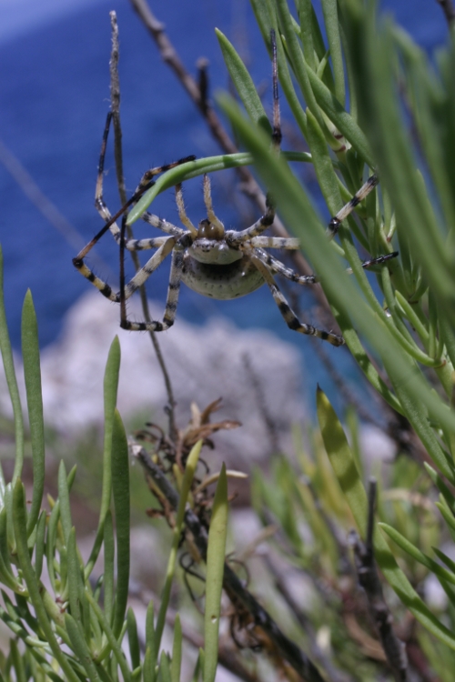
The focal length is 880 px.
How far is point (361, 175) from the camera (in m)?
0.122
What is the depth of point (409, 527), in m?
0.203
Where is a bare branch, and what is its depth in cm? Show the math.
Pixel: (124, 201)
Edges: (113, 12), (175, 441)
Span in pixels = sqrt((175 - 113)^2 + (441 - 12)^2) = 433 px
Physical span: about 6.8 cm
Distance = focal length * physical span / span in pixels = 880 * 6.8 / 433 = 13.8 cm
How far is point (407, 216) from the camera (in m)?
0.088
